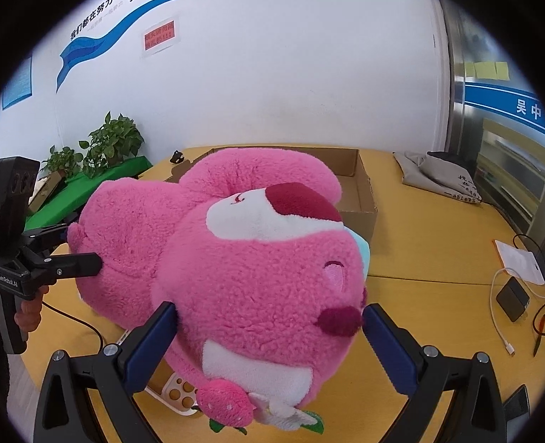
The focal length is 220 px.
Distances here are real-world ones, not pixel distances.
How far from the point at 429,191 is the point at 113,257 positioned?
0.74 metres

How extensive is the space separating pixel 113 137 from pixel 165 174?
0.66 metres

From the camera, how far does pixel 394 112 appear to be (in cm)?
79.2

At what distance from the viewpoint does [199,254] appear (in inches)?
4.43

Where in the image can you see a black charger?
[513,298]

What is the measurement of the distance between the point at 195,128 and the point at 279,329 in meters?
1.21

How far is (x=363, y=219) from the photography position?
0.32 metres

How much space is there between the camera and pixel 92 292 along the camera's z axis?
13.4 cm

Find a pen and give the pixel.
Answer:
(537, 345)

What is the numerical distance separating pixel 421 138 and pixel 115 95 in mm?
1822

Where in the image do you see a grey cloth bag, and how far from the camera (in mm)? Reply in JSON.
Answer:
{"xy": [442, 178], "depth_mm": 542}

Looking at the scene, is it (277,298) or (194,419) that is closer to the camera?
(277,298)

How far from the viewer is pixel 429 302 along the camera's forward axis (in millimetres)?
244

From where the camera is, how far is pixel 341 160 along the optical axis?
572 mm

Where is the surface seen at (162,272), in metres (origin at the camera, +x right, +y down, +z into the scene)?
(-0.070, 0.031, 0.125)

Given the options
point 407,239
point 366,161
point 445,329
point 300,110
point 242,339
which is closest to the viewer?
point 242,339

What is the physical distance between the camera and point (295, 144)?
38.97 inches

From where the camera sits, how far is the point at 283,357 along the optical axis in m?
0.08

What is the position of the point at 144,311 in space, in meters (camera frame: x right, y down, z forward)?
(-0.095, 0.065, 0.133)

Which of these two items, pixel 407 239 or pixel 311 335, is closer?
pixel 311 335
